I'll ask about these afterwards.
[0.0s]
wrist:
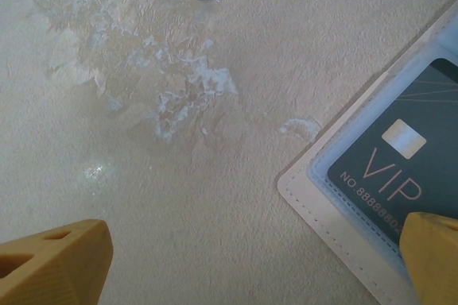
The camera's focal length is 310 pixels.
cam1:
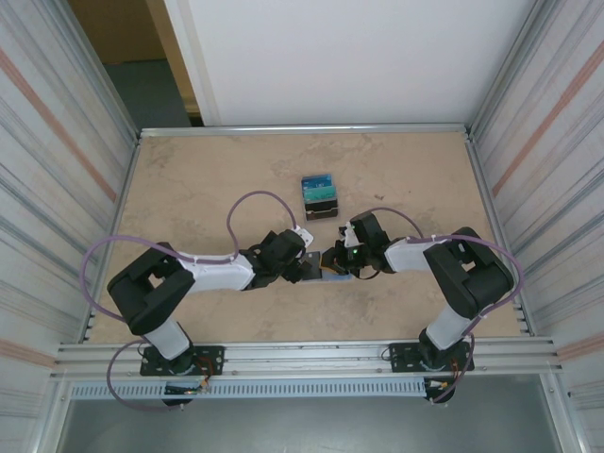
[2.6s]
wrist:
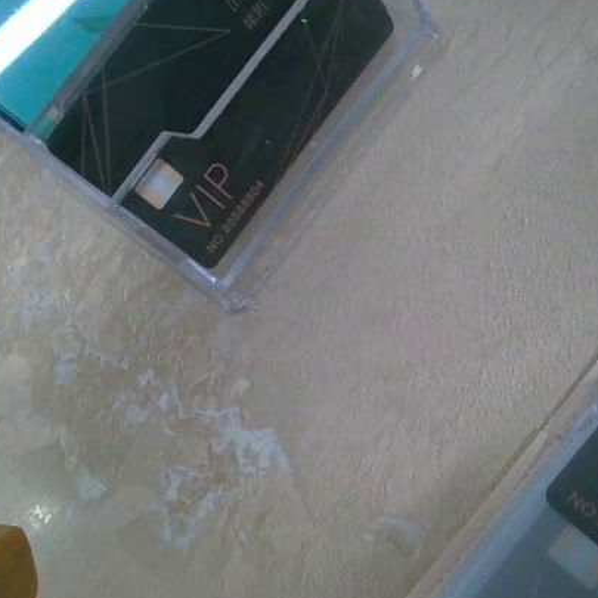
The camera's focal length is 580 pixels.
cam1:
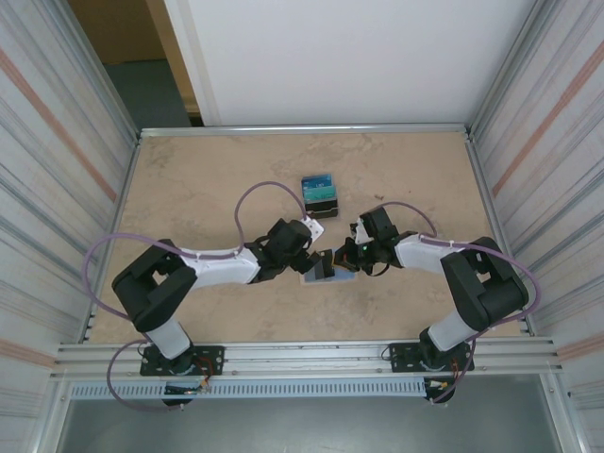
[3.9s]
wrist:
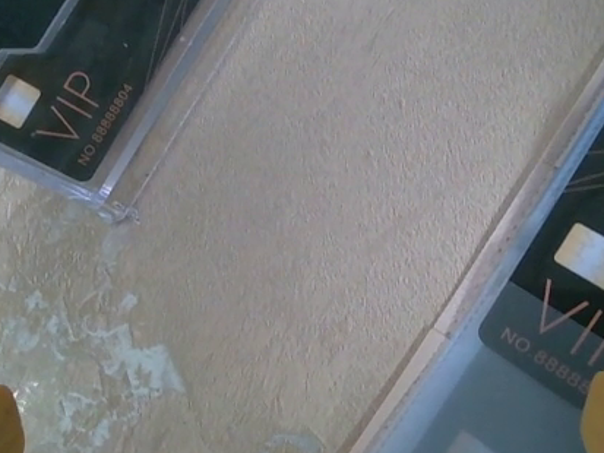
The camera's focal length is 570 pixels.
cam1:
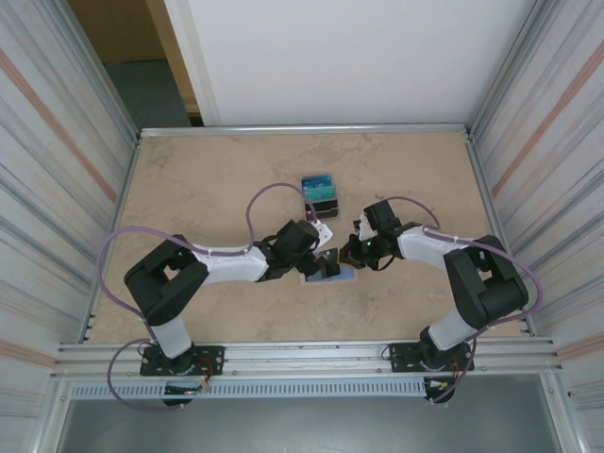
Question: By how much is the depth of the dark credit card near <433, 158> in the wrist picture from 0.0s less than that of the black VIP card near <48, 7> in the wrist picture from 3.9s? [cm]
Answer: 3.5 centimetres

